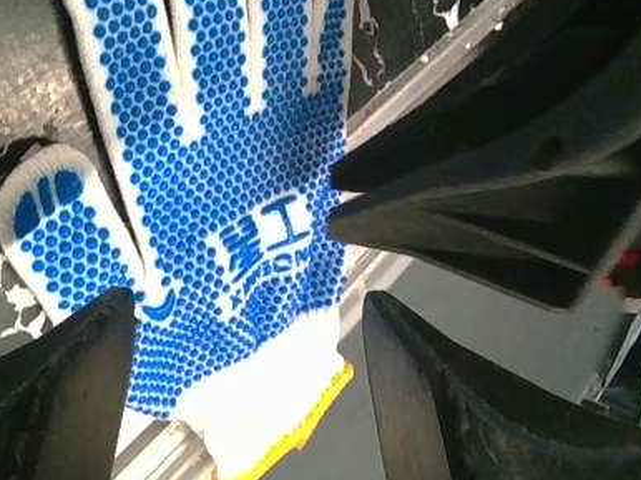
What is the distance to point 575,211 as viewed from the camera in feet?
0.614

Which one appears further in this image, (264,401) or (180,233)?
(264,401)

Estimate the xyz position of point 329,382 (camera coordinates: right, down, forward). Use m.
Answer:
(0.003, 0.060, 0.276)

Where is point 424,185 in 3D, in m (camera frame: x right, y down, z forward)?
(0.029, -0.016, 0.189)

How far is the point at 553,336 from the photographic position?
0.565m

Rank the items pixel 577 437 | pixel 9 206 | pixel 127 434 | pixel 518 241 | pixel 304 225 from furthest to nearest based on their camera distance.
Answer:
pixel 304 225, pixel 127 434, pixel 518 241, pixel 9 206, pixel 577 437

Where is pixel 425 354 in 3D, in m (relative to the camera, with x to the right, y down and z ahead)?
(0.016, 0.018, 0.105)

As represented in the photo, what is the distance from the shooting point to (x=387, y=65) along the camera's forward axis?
0.269 metres

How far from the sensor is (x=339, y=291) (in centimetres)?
26.7

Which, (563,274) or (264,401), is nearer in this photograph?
(563,274)

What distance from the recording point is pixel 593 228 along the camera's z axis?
0.183 m

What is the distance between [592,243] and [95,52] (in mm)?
141

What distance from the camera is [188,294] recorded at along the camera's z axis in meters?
0.207

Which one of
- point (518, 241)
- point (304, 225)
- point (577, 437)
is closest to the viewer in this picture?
point (577, 437)

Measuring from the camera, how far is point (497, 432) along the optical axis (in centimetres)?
7.3

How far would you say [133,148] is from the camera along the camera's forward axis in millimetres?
177

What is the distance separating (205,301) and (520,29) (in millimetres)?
125

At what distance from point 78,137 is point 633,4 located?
0.473 ft

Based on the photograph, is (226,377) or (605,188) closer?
(605,188)

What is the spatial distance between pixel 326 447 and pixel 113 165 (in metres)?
0.200

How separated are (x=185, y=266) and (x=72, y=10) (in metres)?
0.084

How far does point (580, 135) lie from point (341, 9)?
0.105m

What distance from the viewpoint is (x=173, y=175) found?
0.190 meters
